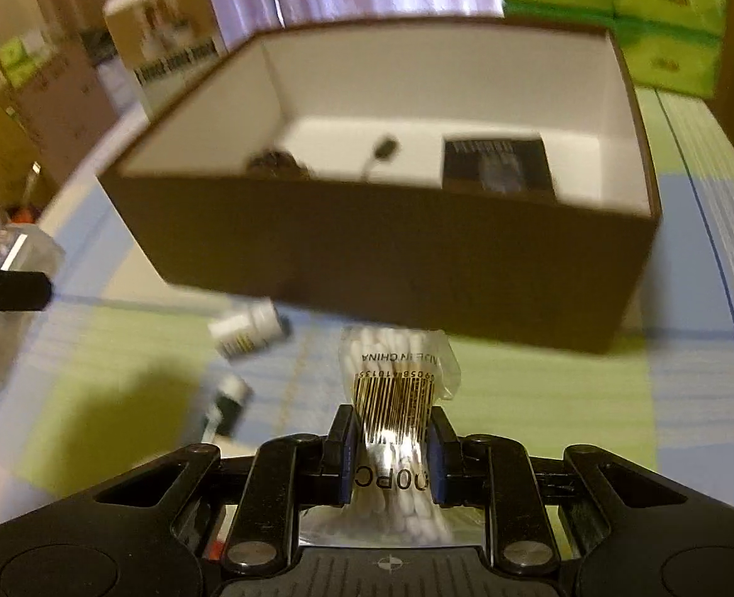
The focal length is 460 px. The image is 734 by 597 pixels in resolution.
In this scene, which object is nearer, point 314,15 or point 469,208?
point 469,208

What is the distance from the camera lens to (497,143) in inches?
13.18

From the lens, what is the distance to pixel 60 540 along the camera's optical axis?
52 millimetres

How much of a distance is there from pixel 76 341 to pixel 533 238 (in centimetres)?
37.2

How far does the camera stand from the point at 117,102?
50.91 inches

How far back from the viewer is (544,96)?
38.0 cm

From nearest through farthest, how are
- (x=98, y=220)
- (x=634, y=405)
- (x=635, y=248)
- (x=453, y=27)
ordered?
1. (x=635, y=248)
2. (x=634, y=405)
3. (x=453, y=27)
4. (x=98, y=220)

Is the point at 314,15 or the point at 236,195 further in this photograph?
the point at 314,15

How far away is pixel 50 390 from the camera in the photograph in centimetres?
32.8

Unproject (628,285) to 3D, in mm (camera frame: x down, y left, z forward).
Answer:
(-7, -130, 210)

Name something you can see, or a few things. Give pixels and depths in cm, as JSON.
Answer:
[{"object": "black carton", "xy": [495, 165], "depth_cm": 31.8}, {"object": "white pill bottle", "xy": [250, 332], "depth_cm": 30.8}, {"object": "brown box", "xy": [391, 260], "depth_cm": 25.5}, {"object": "green tube", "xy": [227, 402], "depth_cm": 28.1}]

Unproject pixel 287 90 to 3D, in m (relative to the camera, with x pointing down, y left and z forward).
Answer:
(-0.224, 0.088, 0.468)

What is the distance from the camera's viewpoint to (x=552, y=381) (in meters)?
0.264

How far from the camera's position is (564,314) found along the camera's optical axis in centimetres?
24.3

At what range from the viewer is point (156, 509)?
2.53 inches

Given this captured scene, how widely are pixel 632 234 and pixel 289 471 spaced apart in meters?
0.178

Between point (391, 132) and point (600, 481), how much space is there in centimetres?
42.5

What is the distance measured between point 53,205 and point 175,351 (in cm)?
36.4
